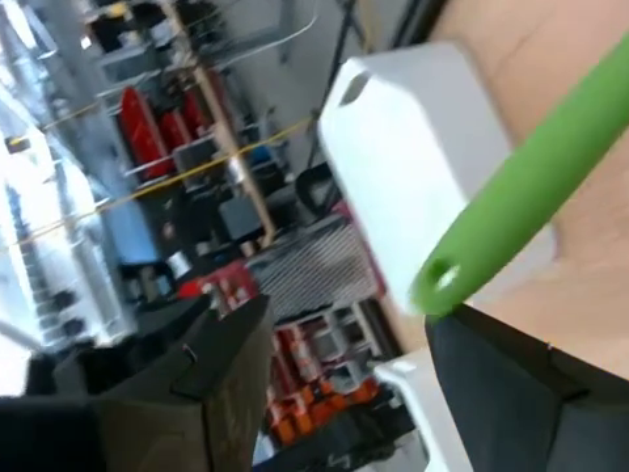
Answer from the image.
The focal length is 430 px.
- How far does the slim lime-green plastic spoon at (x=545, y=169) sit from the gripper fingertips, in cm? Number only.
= 5.5
